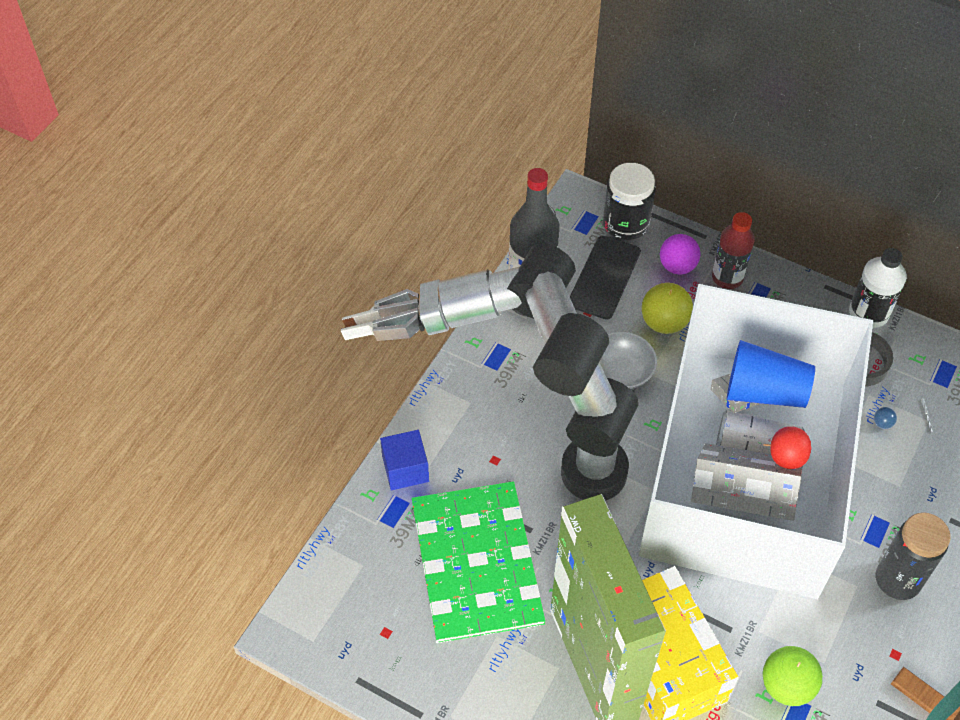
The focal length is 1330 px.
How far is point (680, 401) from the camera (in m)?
2.081
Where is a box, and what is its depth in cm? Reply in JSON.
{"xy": [604, 612], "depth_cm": 157.5}
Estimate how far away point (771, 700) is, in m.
1.817
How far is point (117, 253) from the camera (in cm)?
307.8
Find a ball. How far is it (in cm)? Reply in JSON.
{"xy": [680, 254], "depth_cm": 217.3}
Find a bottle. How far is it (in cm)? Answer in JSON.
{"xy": [734, 252], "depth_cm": 212.9}
